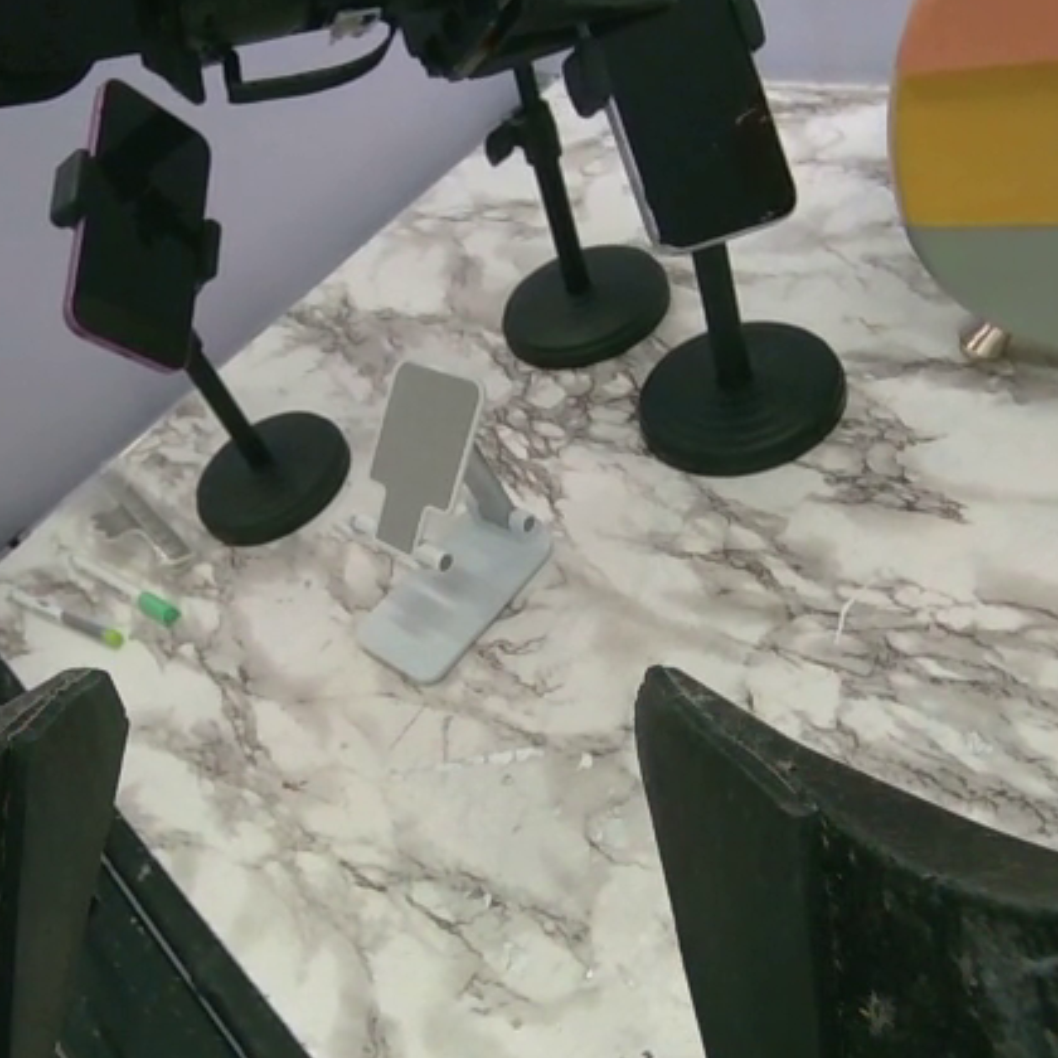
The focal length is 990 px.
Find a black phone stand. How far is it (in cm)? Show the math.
Position in the image: (741, 396)
Edges: (653, 454), (780, 325)
Span in pixels = √((780 - 653)² + (454 - 325)²) = 181 px
Actual span ≈ 10.8 cm
Depth = focal length · actual span / span in pixels = 990 · 10.8 / 181 = 59.1 cm
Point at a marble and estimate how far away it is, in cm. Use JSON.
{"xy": [961, 598], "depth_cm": 43.6}
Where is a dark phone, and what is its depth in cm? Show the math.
Position in the image: (709, 167)
Edges: (670, 8), (724, 241)
Span in pixels = √((724 - 670)² + (241 - 8)²) = 239 px
Actual span ≈ 9.7 cm
Depth = focal length · actual span / span in pixels = 990 · 9.7 / 239 = 40.2 cm
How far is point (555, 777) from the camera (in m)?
0.46
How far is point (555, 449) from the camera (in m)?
0.60
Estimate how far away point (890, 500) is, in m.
0.48
